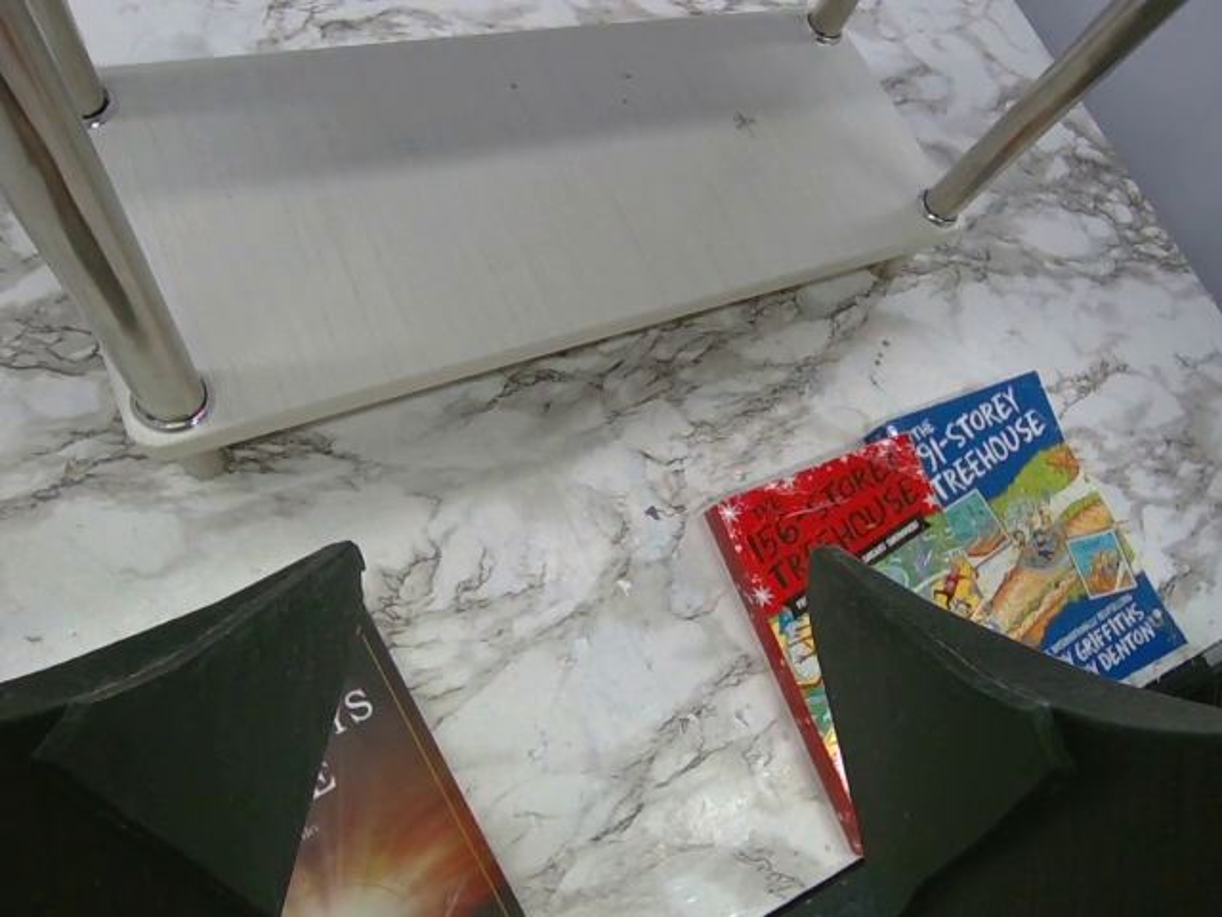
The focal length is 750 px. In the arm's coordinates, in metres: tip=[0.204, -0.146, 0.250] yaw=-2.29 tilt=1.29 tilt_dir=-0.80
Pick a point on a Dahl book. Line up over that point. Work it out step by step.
Dahl book: at (392, 841)
Spot straight below the gripper: (463, 697)
Offset right in the image ≈ -0.027 m
Offset up in the image ≈ -0.062 m
Image right, in the arm's axes = (cos(yaw), sin(yaw)) = (cos(-2.29), sin(-2.29)) = (-0.659, -0.752)
Image up, in the arm's axes = (-sin(yaw), cos(yaw)) = (0.752, -0.659)
Move = offset right * image right + offset up * image up = -0.027 * (-0.659, -0.752) + (-0.062) * (0.752, -0.659) = (-0.029, 0.061) m
New position = tip + move = (0.204, -0.146) + (-0.029, 0.061) = (0.175, -0.085) m
Length of the move = sqrt((-0.029)^2 + 0.061^2) = 0.068 m
Lined up before the move (within 0.02 m)? 0.068 >= 0.02, so no
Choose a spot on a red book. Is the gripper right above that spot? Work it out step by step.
Red book: at (867, 505)
Spot straight below the gripper: (463, 697)
Offset right in the image ≈ 0.221 m
Offset up in the image ≈ 0.112 m
Image right, in the arm's axes = (cos(yaw), sin(yaw)) = (cos(-2.29), sin(-2.29)) = (-0.659, -0.752)
Image up, in the arm's axes = (-sin(yaw), cos(yaw)) = (0.752, -0.659)
Move = offset right * image right + offset up * image up = 0.221 * (-0.659, -0.752) + 0.112 * (0.752, -0.659) = (-0.061, -0.240) m
New position = tip + move = (0.204, -0.146) + (-0.061, -0.240) = (0.143, -0.386) m
Length of the move = sqrt((-0.061)^2 + (-0.240)^2) = 0.248 m
Lined up (within 0.02 m)? 0.248 >= 0.02, so no
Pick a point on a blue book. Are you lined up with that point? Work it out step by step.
Blue book: at (1033, 558)
Spot straight below the gripper: (463, 697)
Offset right in the image ≈ 0.340 m
Offset up in the image ≈ 0.090 m
Image right, in the arm's axes = (cos(yaw), sin(yaw)) = (cos(-2.29), sin(-2.29)) = (-0.659, -0.752)
Image up, in the arm's axes = (-sin(yaw), cos(yaw)) = (0.752, -0.659)
Move = offset right * image right + offset up * image up = 0.340 * (-0.659, -0.752) + 0.090 * (0.752, -0.659) = (-0.156, -0.315) m
New position = tip + move = (0.204, -0.146) + (-0.156, -0.315) = (0.048, -0.461) m
Length of the move = sqrt((-0.156)^2 + (-0.315)^2) = 0.352 m
Lined up (within 0.02 m)? 0.352 >= 0.02, so no
